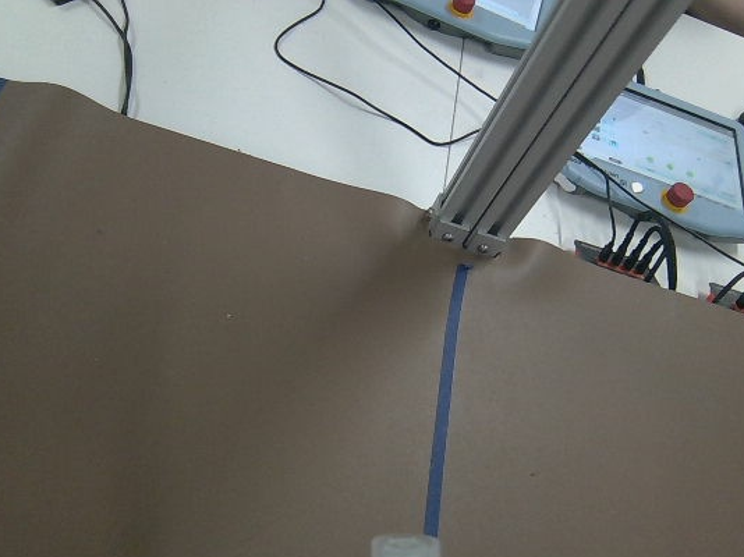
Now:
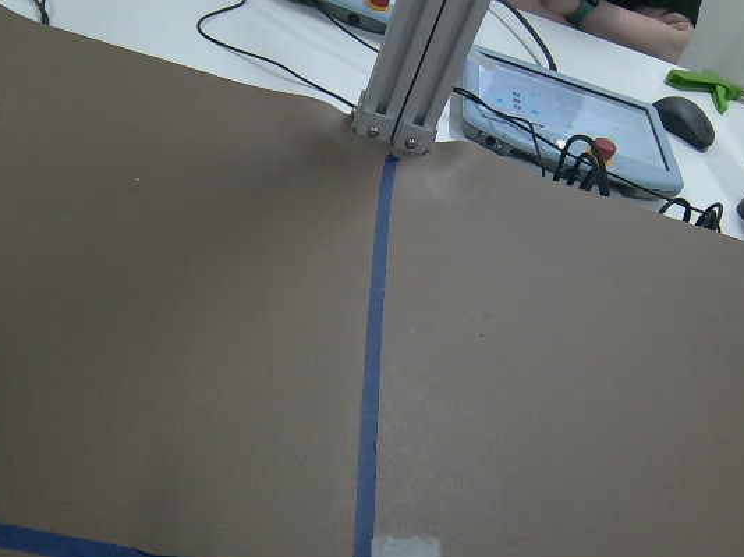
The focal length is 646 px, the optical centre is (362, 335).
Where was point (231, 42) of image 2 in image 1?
[310, 66]
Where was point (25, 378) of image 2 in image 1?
[147, 542]
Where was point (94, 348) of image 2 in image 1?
[200, 508]
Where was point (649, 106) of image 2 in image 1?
[737, 125]
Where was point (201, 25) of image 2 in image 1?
[279, 45]
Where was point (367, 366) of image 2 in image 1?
[428, 513]
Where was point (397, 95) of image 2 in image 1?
[475, 210]
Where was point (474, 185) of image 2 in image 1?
[541, 289]
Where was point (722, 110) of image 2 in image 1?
out of view
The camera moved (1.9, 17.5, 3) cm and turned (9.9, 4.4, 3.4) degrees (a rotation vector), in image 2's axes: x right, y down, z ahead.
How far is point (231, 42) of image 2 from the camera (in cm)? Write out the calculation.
In image 1: (310, 66)
Lens distortion: small
Without the rotation = (310, 66) rotated by (-9.9, -4.4, -3.4) degrees = (252, 192)
Shift in y = 192 − 42 = 150 px
Pixels from centre = 192 − 335 = -143 px
Depth = (focal length × move down − pixels from centre × move ahead) ÷ shift = (646 × 17.5 − (-143) × 3) ÷ 150 = (11305 − (-429)) ÷ 150 = 11734 ÷ 150 = 78.2 cm
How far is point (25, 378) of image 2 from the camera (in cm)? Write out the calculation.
In image 1: (147, 542)
Lens distortion: small
Without the rotation = (147, 542) rotated by (-9.9, -4.4, -3.4) degrees = (88, 698)
Shift in y = 698 − 378 = 320 px
Pixels from centre = 698 − 335 = 363 px
Depth = (focal length × move down − pixels from centre × move ahead) ÷ shift = (646 × 17.5 − 363 × 3) ÷ 320 = (11305 − 1089) ÷ 320 = 10216 ÷ 320 = 31.9 cm
